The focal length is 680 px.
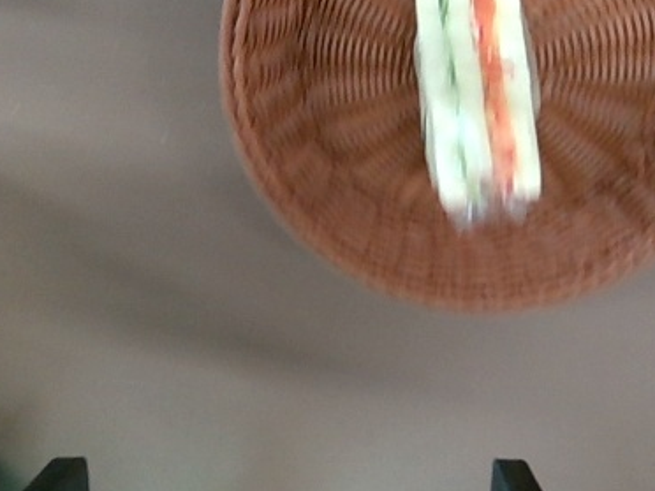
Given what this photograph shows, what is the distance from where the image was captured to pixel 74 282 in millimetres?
530

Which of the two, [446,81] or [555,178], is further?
[555,178]

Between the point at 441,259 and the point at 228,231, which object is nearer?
the point at 441,259

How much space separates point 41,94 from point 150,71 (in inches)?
3.15

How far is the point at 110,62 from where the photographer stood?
44.6 cm

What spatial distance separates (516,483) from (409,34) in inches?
12.37

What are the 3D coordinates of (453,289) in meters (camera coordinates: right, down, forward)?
(0.080, 0.028, 0.429)

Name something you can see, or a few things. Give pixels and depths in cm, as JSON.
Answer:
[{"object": "sandwich", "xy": [476, 69], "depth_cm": 32.5}]

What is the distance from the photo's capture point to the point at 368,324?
0.511 metres

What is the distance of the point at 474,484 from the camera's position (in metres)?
0.570

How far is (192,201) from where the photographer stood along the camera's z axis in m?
0.485

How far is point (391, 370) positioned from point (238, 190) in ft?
0.597

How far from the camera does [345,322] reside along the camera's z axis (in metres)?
0.513

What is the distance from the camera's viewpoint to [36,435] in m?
0.613

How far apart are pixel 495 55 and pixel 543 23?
7.9cm

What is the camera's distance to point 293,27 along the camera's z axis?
0.401 meters

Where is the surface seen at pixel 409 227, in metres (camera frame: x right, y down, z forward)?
(0.054, -0.011, 0.448)
